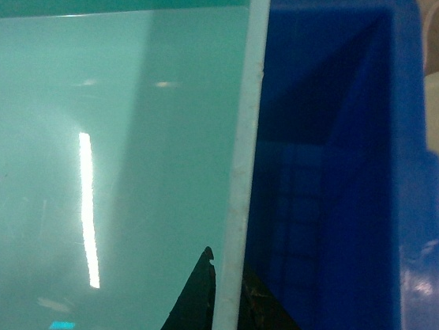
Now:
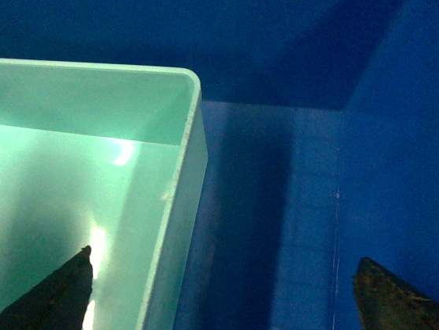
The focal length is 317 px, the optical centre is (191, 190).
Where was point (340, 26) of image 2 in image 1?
[321, 90]
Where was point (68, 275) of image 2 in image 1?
on the gripper
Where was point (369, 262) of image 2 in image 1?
on the gripper
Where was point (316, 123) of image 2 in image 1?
[308, 160]
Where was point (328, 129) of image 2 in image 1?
[318, 165]
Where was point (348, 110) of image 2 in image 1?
[333, 150]
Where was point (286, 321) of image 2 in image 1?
hidden
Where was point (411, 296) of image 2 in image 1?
on the gripper
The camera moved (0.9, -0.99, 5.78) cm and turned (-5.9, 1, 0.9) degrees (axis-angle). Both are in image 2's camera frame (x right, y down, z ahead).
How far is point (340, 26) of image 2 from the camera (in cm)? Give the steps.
In image 1: (321, 90)
Lens distortion: small
With the camera's turn undone = (321, 90) rotated by (5.9, -1, -0.9) degrees = (318, 52)
Disparity in y = 52 - 26 = 26 px
Pixels from centre = 52 - 190 = -138 px
Depth = (focal length * move down - pixels from centre * move ahead) / disparity = (317 * (-0.99) - (-138) * 5.78) / 26 = (-313.83 - (-797.64)) / 26 = 483.81 / 26 = 18.6 cm
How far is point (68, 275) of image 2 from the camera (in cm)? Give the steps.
In image 1: it moves with the camera, so can't triangulate
Estimated depth: about 8.5 cm
